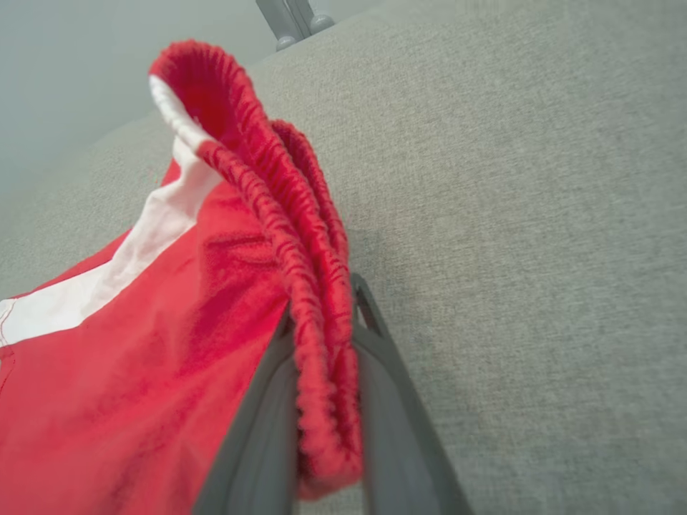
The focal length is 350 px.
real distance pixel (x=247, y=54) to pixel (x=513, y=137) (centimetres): 50.9
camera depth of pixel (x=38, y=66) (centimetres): 49.7
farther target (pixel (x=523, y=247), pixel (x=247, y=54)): pixel (x=247, y=54)
